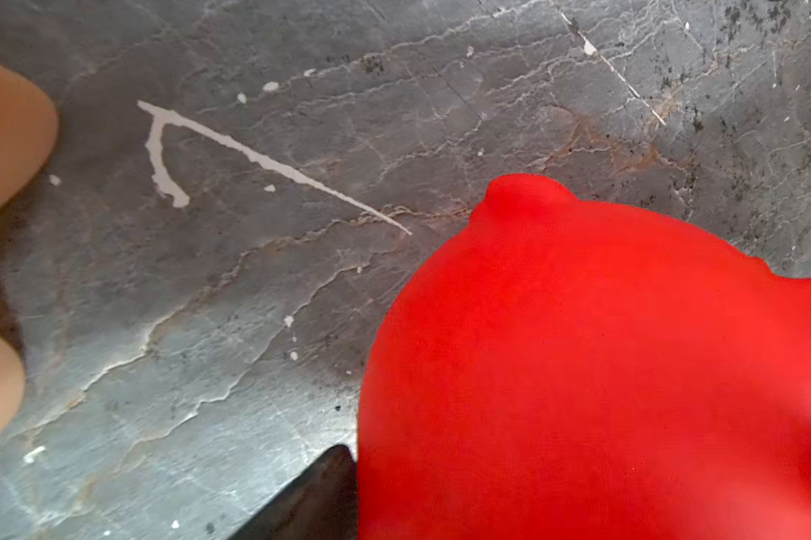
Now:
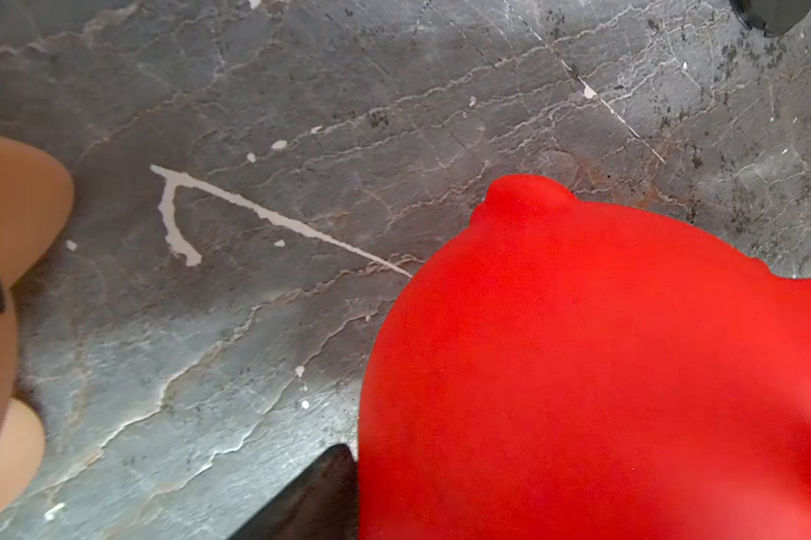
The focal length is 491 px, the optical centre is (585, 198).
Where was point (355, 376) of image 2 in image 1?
[346, 332]
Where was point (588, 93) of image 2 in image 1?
[588, 48]
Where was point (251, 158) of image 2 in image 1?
[242, 99]
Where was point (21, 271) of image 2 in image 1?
[1, 201]
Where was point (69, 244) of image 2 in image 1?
[52, 178]
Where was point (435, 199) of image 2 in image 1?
[430, 151]
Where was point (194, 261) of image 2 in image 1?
[182, 202]
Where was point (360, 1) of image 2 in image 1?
out of view
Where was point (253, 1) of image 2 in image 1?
out of view
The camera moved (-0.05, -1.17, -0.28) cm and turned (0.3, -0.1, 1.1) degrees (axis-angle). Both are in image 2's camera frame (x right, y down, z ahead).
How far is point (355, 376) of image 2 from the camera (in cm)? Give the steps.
Match in image 1: (346, 332)
Lens distortion: small, but non-square pixels can throw off triangulation
Estimated depth: about 14.5 cm
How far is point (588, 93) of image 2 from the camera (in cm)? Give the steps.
Match in image 1: (588, 48)
Lens distortion: small, but non-square pixels can throw off triangulation
Estimated depth: about 15.8 cm
